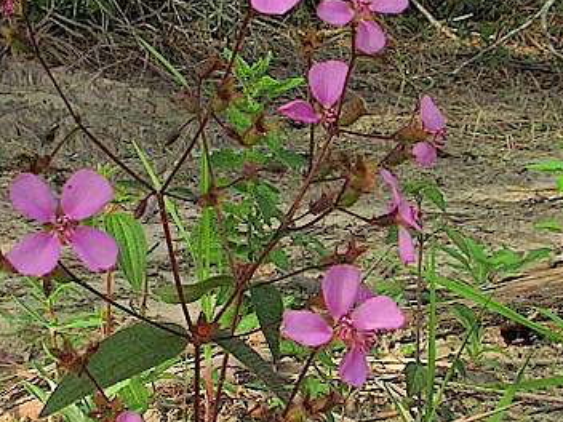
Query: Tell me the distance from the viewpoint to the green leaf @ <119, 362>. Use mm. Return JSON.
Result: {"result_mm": 522}
